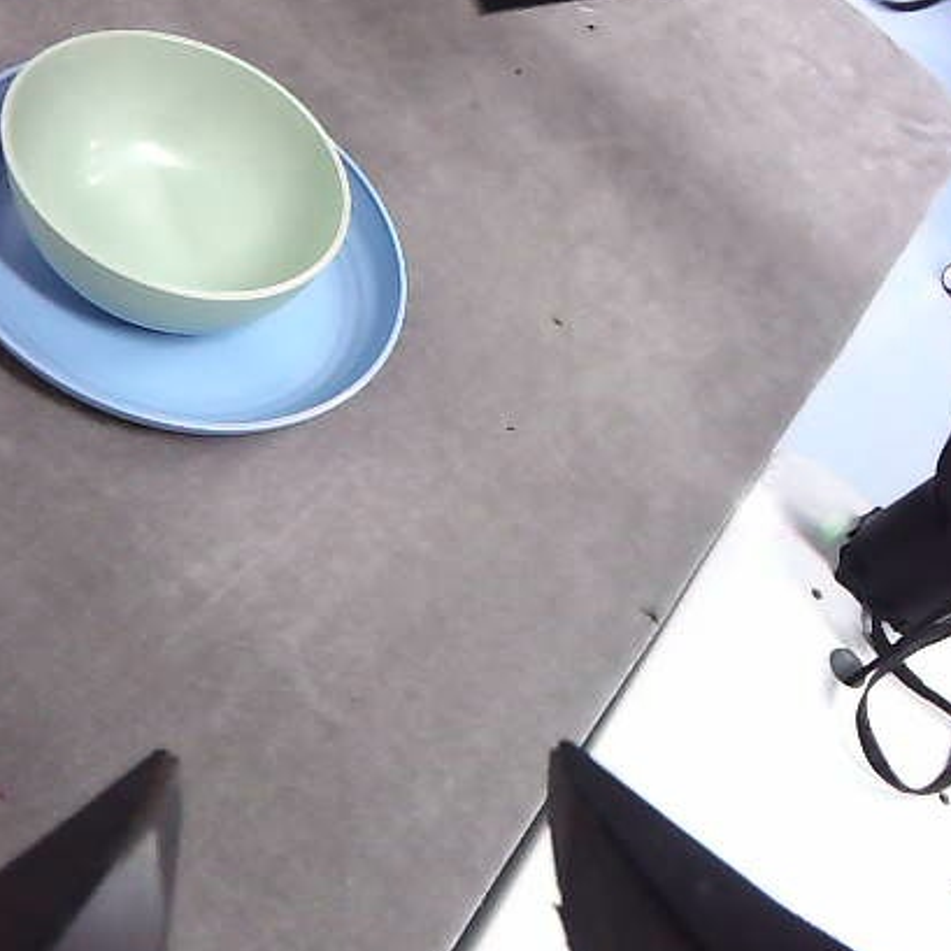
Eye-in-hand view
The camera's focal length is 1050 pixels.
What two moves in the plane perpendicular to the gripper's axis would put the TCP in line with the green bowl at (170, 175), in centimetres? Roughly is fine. 9cm to the left and 5cm up.
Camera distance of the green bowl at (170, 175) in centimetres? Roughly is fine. 47cm.
